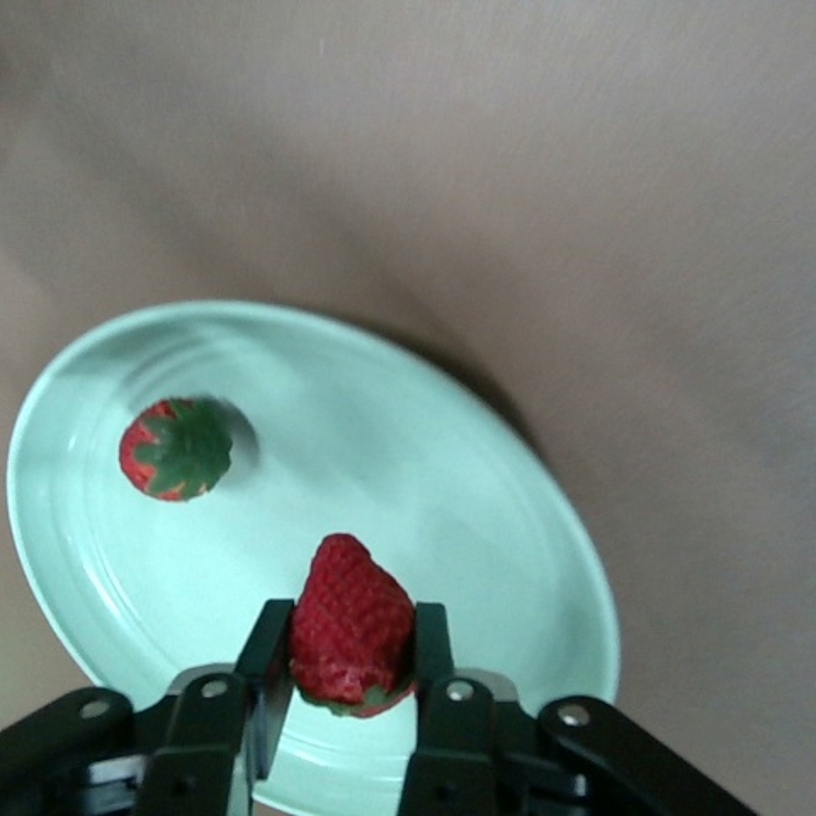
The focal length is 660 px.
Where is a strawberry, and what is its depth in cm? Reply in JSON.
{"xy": [352, 624], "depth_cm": 13.8}
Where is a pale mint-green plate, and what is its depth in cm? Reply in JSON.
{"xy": [376, 449], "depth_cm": 19.2}
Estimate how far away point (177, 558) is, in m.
0.236
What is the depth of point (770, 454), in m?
0.165
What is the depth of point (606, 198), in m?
0.151
